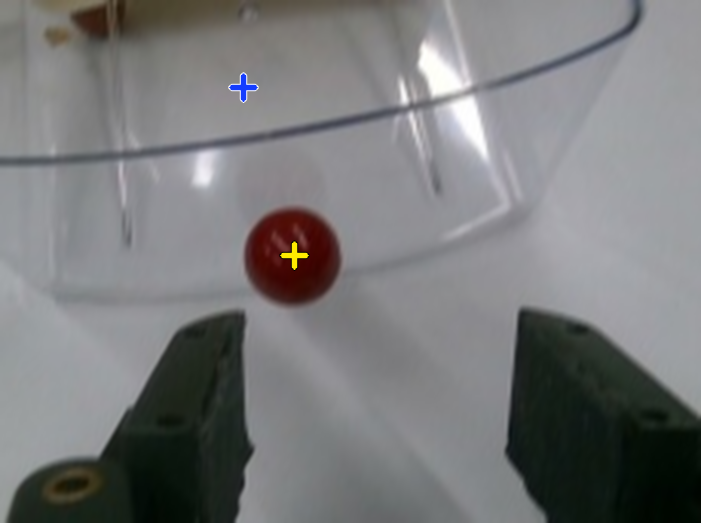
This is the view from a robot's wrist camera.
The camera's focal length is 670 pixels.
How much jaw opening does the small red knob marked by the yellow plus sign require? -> The small red knob marked by the yellow plus sign is approximately 17 mm in width.
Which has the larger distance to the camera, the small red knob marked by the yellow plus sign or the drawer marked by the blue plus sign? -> Of the small red knob marked by the yellow plus sign and the drawer marked by the blue plus sign, the one with the larger depth is the drawer.
